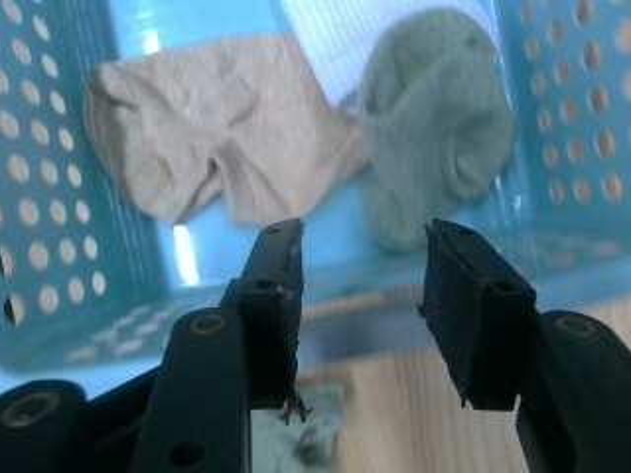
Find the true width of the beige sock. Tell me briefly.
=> My estimate is 4.1 in.
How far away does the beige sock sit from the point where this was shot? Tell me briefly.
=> It's 7.3 in away.
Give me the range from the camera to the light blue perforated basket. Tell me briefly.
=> 6.3 in or so.
